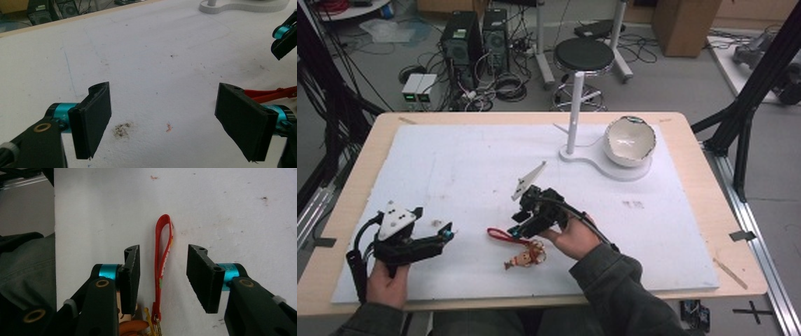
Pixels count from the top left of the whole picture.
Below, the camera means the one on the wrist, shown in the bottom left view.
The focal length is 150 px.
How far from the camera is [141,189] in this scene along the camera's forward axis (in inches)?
8.08

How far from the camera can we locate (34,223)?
3.539 ft

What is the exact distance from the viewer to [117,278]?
77mm

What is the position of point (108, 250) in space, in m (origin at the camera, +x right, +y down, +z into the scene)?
(-0.047, -0.001, 0.180)

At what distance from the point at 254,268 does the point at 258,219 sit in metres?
0.06

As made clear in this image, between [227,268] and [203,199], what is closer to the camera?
[227,268]

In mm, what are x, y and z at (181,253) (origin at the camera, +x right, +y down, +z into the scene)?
(36, 2, 166)

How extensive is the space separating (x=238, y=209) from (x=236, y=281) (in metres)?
0.14

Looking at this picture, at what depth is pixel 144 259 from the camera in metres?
0.17

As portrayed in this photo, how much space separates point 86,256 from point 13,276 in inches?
6.11

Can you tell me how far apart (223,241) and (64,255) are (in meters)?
0.19

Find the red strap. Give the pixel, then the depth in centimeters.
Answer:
(164, 259), 15.7 centimeters

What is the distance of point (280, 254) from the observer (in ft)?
0.50

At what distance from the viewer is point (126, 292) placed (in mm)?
77

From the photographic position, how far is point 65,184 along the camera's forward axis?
0.23 metres

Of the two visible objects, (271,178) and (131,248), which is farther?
(271,178)

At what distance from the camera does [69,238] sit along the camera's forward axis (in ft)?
0.64

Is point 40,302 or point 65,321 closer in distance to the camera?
point 65,321
